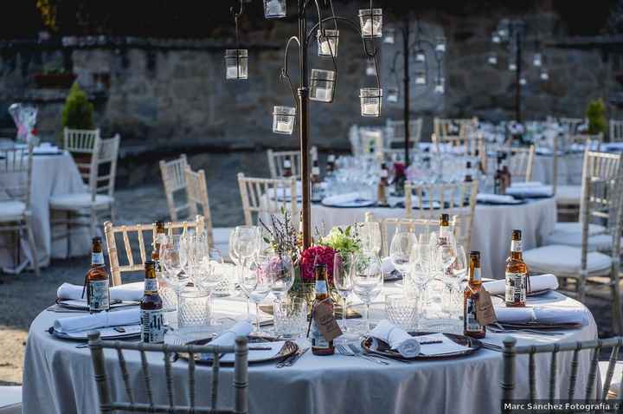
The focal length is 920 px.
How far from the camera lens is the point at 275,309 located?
106 inches

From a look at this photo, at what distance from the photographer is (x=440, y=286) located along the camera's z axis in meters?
3.12

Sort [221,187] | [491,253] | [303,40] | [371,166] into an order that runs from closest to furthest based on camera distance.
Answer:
[303,40] → [491,253] → [371,166] → [221,187]

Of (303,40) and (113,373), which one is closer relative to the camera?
(113,373)

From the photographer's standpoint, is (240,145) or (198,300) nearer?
(198,300)

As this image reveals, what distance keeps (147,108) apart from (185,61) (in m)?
0.93

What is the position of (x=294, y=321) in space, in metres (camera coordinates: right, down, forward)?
(-0.05, 0.34, 2.69)

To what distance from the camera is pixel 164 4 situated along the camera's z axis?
39.7ft

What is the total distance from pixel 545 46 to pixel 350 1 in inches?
104

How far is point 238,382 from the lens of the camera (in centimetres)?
209

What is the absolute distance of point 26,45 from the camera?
1058 centimetres

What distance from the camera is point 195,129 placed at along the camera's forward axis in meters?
12.4

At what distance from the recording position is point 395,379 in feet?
7.68

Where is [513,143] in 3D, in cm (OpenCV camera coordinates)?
(195, -62, 885)

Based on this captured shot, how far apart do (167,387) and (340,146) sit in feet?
34.7

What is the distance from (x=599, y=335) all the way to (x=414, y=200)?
127 cm

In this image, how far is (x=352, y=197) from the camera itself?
550cm

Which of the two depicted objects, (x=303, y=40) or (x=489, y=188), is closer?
(x=303, y=40)

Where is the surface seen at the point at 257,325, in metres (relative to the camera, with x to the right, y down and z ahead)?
(-0.16, 0.36, 2.78)

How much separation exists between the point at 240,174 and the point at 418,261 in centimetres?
267

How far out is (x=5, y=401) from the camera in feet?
9.91

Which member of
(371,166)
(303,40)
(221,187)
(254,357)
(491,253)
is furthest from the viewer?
(221,187)

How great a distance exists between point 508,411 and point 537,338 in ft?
1.88
